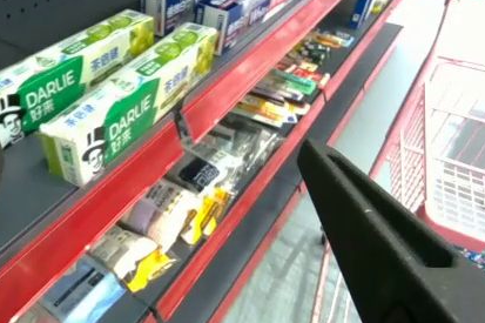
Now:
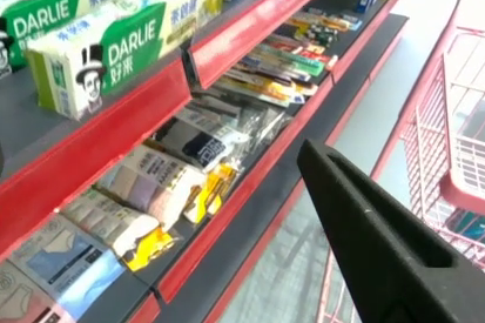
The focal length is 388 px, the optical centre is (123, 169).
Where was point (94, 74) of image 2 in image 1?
[97, 150]
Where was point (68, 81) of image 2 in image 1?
[75, 160]
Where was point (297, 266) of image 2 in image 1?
[292, 276]
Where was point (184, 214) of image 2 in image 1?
[181, 236]
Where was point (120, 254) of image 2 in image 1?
[121, 276]
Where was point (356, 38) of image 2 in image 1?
[348, 55]
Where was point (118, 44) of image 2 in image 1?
[117, 122]
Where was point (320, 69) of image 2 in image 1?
[312, 88]
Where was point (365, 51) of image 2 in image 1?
[360, 61]
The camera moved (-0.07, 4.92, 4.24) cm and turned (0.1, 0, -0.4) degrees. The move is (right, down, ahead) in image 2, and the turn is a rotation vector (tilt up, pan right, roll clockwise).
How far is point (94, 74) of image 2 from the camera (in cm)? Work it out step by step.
Same point in image 1: (97, 150)
Lens distortion: small
Corrected for the turn = (97, 150) rotated by (-0.1, 0, 0.4) degrees = (97, 150)
Disparity in y = 150 - 74 = 76 px
Pixels from centre = 150 - 169 = -19 px
Depth = (focal length * move down - pixels from centre * move ahead) / disparity = (388 * 4.92 - (-19) * 4.24) / 76 = (1908.96 - (-80.56)) / 76 = 1989.52 / 76 = 26.2 cm
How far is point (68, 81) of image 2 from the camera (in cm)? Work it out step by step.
Same point in image 1: (75, 160)
Lens distortion: small
Corrected for the turn = (75, 160) rotated by (-0.1, 0, 0.4) degrees = (75, 160)
Disparity in y = 160 - 81 = 79 px
Pixels from centre = 160 - 169 = -9 px
Depth = (focal length * move down - pixels from centre * move ahead) / disparity = (388 * 4.92 - (-9) * 4.24) / 79 = (1908.96 - (-38.16)) / 79 = 1947.12 / 79 = 24.6 cm
